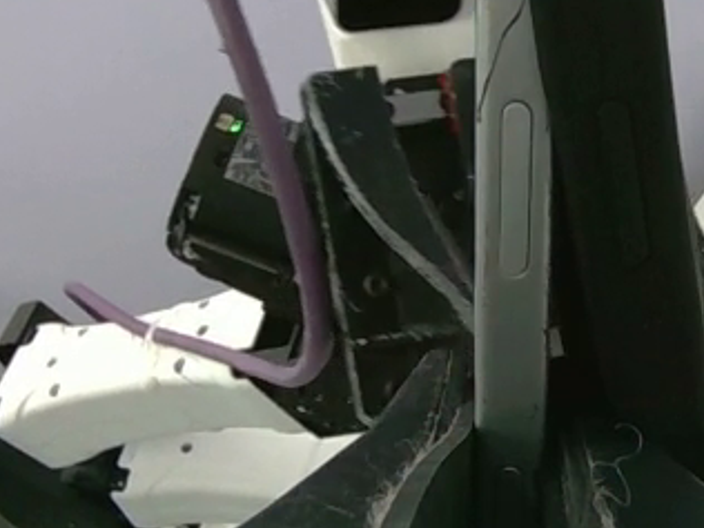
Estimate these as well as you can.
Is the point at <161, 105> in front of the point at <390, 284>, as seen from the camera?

No.

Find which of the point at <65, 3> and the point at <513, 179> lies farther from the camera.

point at <65, 3>

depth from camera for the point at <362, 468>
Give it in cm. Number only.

9.6

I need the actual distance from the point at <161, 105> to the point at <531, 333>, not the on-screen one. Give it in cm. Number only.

69.0

